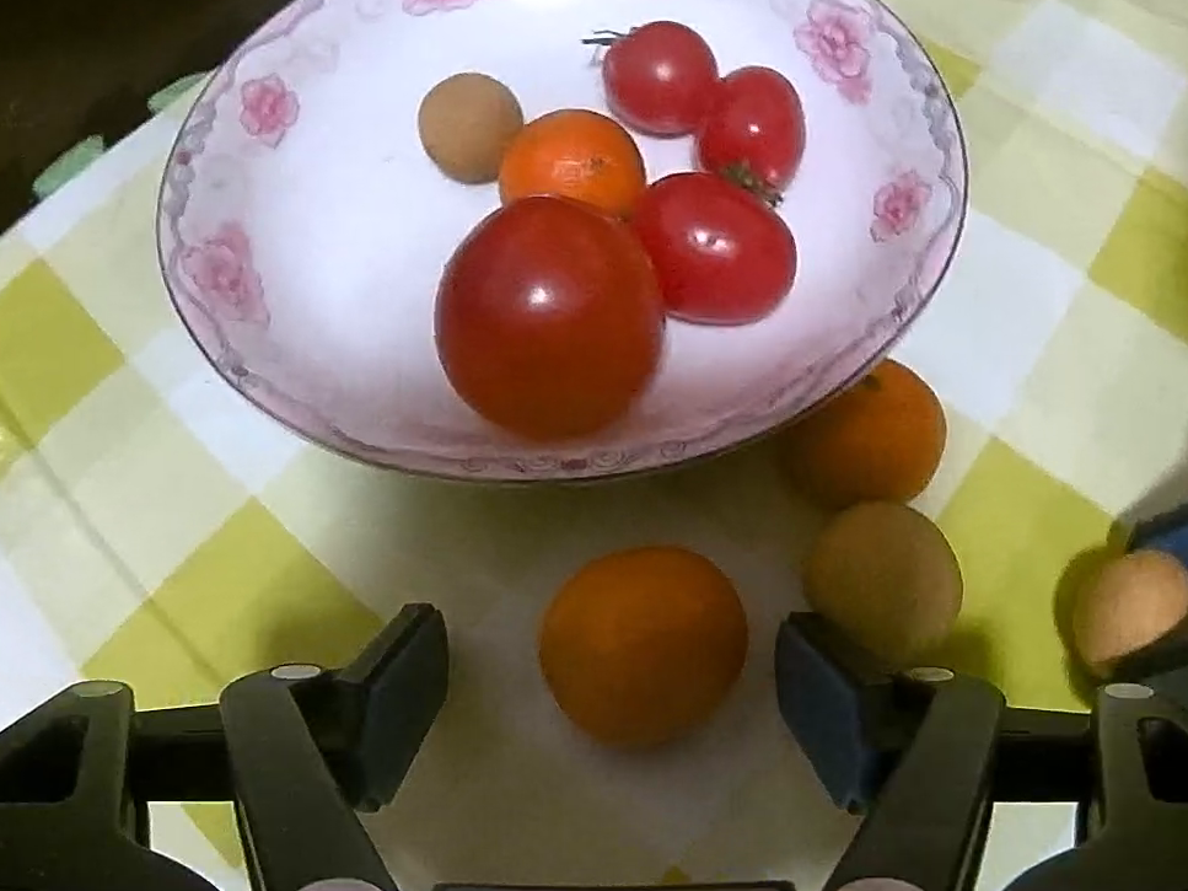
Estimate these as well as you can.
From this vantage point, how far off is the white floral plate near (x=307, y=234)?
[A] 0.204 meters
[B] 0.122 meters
A
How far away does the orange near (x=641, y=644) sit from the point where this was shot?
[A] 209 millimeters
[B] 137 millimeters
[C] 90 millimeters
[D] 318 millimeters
B
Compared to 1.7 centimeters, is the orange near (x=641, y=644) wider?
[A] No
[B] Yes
B
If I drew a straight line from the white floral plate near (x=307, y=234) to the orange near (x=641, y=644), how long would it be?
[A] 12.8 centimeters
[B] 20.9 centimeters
A
